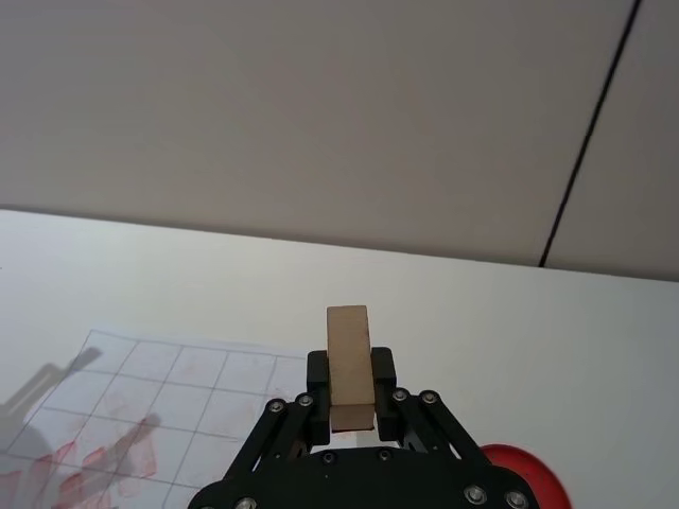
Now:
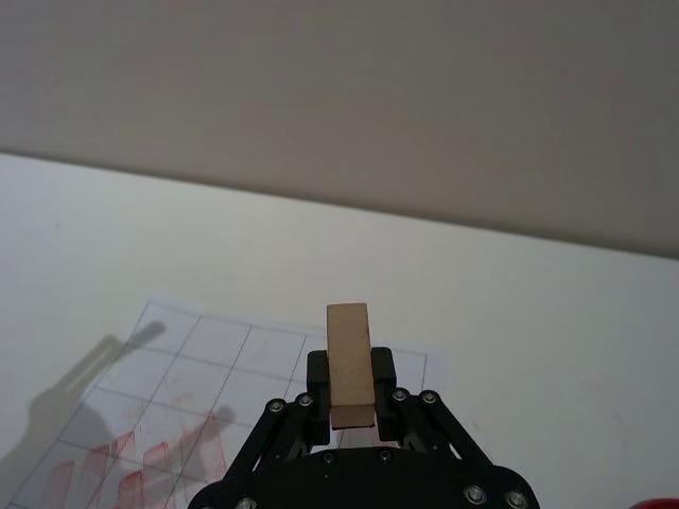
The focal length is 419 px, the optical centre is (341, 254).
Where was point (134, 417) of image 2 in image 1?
[75, 429]
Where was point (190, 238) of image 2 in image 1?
[130, 273]
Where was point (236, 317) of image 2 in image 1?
[168, 339]
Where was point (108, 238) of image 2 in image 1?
[55, 276]
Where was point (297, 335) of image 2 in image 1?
[220, 351]
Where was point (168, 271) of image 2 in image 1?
[109, 303]
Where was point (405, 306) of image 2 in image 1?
[313, 323]
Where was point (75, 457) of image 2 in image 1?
[20, 467]
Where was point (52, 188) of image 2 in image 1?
out of view
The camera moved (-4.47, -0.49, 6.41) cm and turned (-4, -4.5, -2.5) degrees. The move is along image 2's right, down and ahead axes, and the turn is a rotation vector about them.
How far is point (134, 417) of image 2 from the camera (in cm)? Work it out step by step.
Match in image 1: (75, 429)
Lens distortion: small
Corrected for the turn = (75, 429) rotated by (4, 4.5, 2.5) degrees = (119, 379)
Shift in y = 379 − 417 = -38 px
Pixels from centre = 379 − 254 = 125 px
Depth = (focal length × move down − pixels from centre × move ahead) ÷ shift = (419 × (-0.49) − 125 × 6.41) ÷ (-38) = (-205.31 − 801.25) ÷ (-38) = -1006.56 ÷ (-38) = 26.5 cm
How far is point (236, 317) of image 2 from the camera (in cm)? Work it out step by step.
Match in image 1: (168, 339)
Lens distortion: small
Corrected for the turn = (168, 339) rotated by (4, 4.5, 2.5) degrees = (204, 300)
Shift in x = 204 − 236 = -32 px
Pixels from centre = 204 − 341 = -137 px
Depth = (focal length × move right − pixels from centre × move ahead) ÷ shift = (419 × (-4.47) − (-137) × 6.41) ÷ (-32) = (-1872.93 − (-878.17)) ÷ (-32) = -994.76 ÷ (-32) = 31.1 cm
